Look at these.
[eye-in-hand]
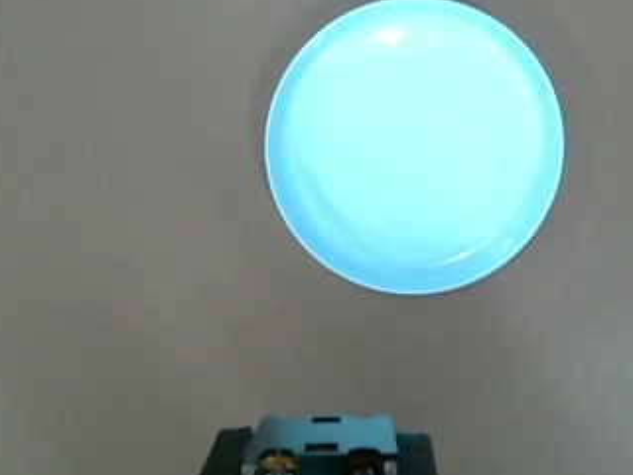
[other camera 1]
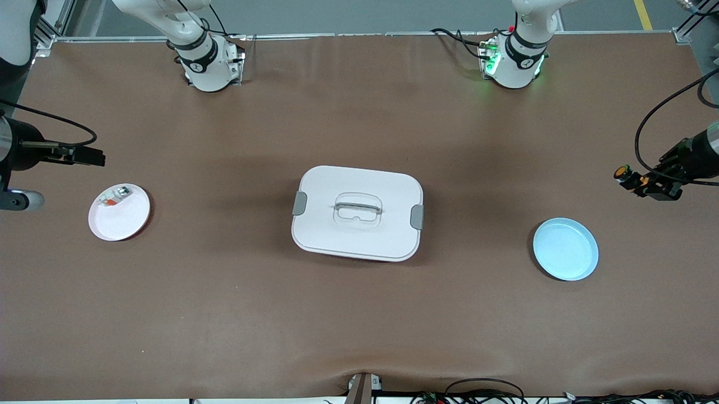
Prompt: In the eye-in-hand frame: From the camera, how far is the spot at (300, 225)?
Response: Looks like 489 millimetres.

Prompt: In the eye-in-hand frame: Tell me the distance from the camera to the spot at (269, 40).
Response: The spot at (269, 40) sits about 479 millimetres away.

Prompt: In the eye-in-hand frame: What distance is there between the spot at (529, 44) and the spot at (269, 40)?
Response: Close to 164 millimetres.

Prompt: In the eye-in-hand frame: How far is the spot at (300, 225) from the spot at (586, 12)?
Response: Approximately 225 millimetres.

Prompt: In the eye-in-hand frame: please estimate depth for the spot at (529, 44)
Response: 470 millimetres, roughly.

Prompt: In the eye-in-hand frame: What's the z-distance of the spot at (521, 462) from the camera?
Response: Roughly 529 millimetres from the viewpoint.

